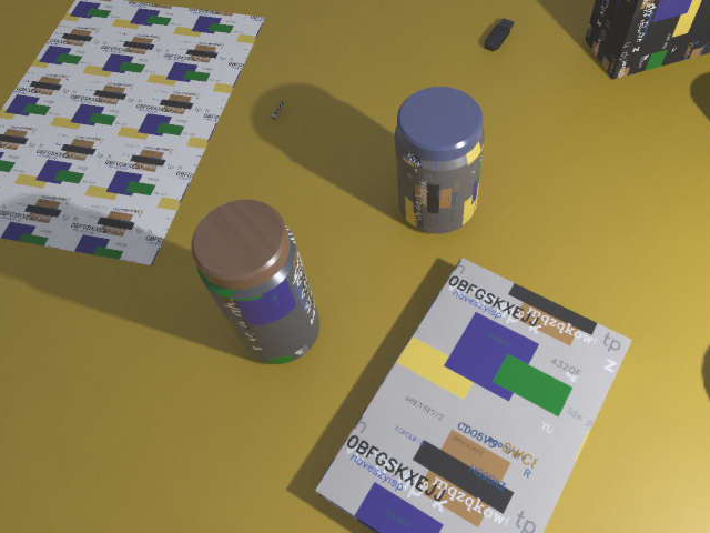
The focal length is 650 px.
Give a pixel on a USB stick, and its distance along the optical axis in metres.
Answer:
(498, 34), 0.624 metres

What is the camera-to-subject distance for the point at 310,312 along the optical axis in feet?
1.487

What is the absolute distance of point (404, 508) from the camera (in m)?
0.408

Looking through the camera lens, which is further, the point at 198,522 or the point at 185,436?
the point at 185,436

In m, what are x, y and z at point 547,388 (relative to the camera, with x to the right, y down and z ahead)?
(0.130, 0.082, 0.436)

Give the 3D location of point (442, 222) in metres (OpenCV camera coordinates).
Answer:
(0.068, -0.034, 0.507)

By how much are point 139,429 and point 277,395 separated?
0.324 feet

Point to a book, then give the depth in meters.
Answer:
(477,414), 0.432 meters

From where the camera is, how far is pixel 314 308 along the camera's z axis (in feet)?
1.528

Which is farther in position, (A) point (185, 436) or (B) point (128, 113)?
(B) point (128, 113)

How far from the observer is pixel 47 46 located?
0.681 metres

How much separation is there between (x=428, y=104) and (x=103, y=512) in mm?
351

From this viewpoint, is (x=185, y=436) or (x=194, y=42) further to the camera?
(x=194, y=42)

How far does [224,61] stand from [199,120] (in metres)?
0.076

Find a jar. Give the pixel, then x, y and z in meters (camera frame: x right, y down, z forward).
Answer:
[438, 158], at (0.057, -0.074, 0.443)

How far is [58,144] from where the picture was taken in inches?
24.10

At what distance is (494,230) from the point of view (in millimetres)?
524

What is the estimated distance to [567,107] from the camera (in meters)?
0.581

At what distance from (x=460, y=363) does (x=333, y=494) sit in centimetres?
12.1

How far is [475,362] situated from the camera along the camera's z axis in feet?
1.476
